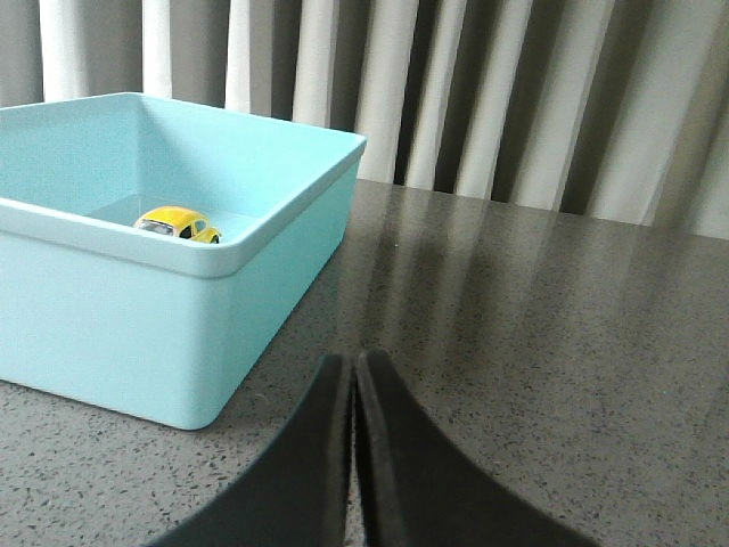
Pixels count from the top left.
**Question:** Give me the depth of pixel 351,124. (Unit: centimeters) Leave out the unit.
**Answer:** 80.2

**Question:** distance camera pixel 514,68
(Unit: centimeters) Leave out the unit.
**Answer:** 71.3

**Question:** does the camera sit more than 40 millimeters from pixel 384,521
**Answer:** Yes

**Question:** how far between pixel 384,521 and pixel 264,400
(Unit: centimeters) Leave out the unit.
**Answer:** 24.6

